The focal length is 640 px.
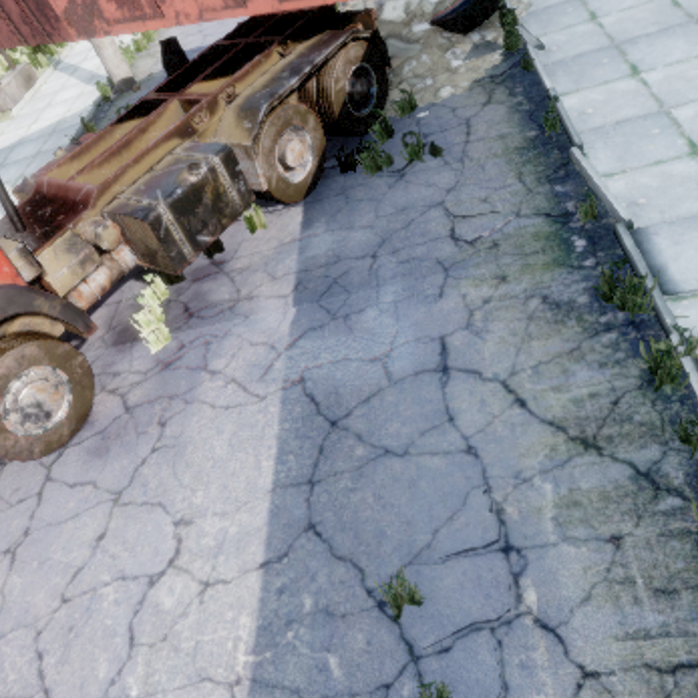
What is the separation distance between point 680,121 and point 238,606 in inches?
268

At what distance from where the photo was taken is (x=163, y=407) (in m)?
6.67

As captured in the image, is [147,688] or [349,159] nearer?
[147,688]

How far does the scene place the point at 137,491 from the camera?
599 centimetres

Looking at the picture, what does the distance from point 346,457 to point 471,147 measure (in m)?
4.71

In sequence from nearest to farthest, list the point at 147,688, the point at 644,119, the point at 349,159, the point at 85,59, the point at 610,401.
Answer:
the point at 147,688 < the point at 610,401 < the point at 644,119 < the point at 349,159 < the point at 85,59

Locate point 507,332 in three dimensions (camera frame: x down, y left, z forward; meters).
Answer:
(-0.16, -1.42, 5.99)

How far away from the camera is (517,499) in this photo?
4877 mm

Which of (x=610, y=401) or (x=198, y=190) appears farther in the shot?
(x=198, y=190)

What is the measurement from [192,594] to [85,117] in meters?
12.0

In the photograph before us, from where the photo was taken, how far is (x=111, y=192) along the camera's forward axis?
6977 millimetres

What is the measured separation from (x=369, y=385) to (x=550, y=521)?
2014 millimetres

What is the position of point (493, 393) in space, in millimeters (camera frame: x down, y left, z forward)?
(357, -1198, 5578)

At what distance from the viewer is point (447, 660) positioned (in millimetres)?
4246

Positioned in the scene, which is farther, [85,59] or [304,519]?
[85,59]

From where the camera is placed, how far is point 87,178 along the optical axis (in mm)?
7358

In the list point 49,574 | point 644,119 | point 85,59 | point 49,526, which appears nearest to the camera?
point 49,574

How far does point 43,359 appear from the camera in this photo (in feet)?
20.2

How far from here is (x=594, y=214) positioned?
6589mm

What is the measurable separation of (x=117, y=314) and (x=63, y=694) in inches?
179

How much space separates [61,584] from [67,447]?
1604 mm

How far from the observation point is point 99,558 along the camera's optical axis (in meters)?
5.60

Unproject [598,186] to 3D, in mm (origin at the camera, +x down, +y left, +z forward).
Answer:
(-1705, -2552, 6786)
